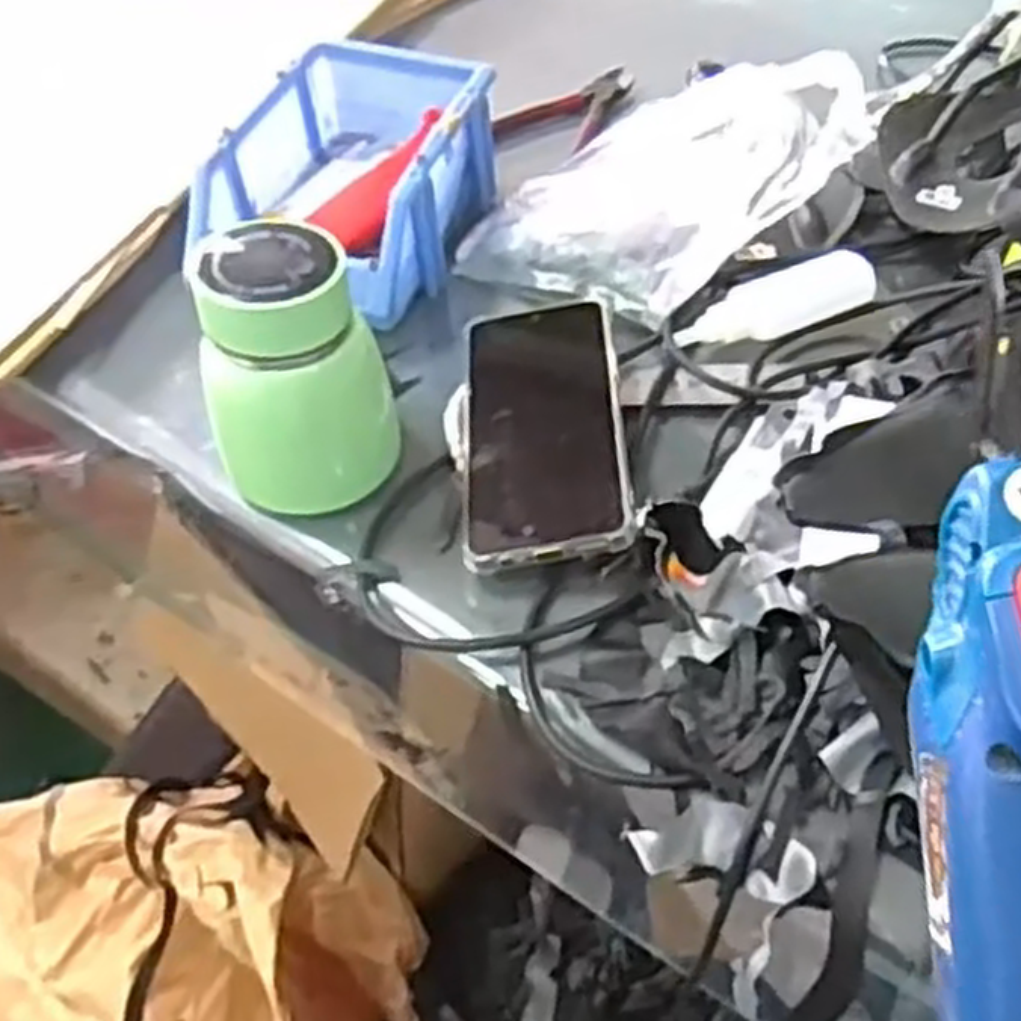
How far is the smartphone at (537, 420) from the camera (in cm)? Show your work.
Edge pixels: (547, 307), (547, 562)
Physical size parallel to the image plane ≈ 12.4 cm
Apparent size = 562 - 307 = 255 px
Focal length ≈ 1190 px
Distance = focal length * physical size / apparent size = 1190 * 12.4 / 255 = 57.9 cm
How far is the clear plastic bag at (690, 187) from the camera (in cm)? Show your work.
Edge pixels: (529, 290), (845, 53)
Physical size parallel to the image plane ≈ 21.0 cm
Apparent size = sqrt((845 - 529)^2 + (290 - 53)^2) = 395 px
Distance = focal length * physical size / apparent size = 1190 * 21.0 / 395 = 63.3 cm
